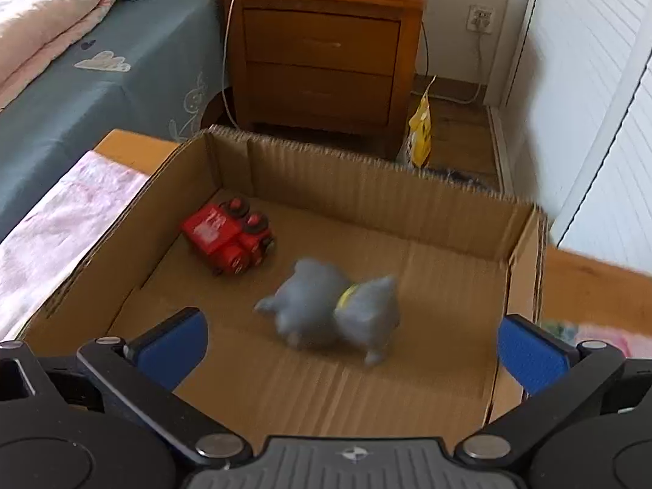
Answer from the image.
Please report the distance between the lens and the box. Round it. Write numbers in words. thirteen inches
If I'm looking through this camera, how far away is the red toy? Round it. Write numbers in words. eleven inches
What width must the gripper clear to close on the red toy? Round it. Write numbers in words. two inches
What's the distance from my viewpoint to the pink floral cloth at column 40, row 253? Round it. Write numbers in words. twelve inches
